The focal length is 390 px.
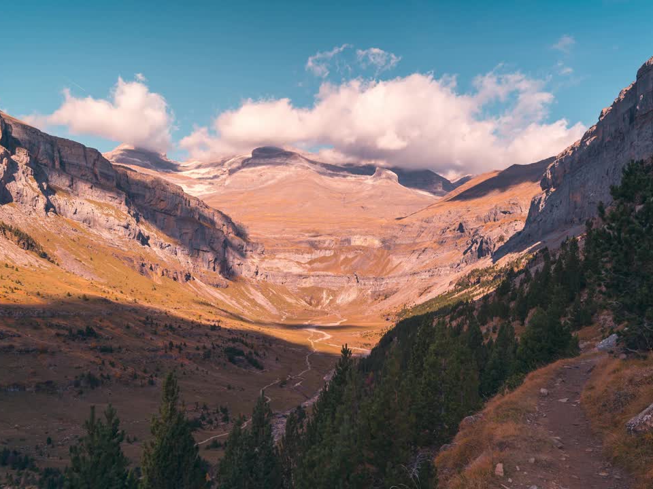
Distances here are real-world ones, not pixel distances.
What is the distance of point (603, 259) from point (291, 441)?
37.7 meters

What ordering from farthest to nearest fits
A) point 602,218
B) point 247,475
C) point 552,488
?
point 247,475
point 602,218
point 552,488

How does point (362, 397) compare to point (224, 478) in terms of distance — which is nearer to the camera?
point (362, 397)

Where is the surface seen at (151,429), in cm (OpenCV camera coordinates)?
(-1636, 1745, 3748)

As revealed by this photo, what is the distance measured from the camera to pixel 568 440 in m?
16.2

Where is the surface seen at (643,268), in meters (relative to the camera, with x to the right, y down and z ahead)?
(17.79, 1.35, 21.19)

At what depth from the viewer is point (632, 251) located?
70.5 ft

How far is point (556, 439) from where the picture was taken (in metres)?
16.3

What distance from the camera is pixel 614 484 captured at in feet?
40.1

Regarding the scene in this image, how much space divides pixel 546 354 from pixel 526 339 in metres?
2.37

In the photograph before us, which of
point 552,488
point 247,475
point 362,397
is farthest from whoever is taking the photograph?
point 247,475

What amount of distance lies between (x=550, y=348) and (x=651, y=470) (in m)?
27.2

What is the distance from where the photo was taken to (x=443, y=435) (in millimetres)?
28938

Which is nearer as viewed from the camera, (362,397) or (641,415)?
(641,415)

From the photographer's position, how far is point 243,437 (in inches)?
1552

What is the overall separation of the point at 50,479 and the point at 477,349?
186ft

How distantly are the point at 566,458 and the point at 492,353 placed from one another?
110ft

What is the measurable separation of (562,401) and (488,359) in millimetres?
29206

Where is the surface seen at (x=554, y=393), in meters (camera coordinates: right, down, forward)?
(13.49, 8.79, 22.52)

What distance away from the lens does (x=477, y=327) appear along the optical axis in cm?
6411

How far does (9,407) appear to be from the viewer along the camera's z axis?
6885cm

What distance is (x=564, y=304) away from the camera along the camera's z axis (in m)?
58.8

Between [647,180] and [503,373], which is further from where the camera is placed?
[503,373]
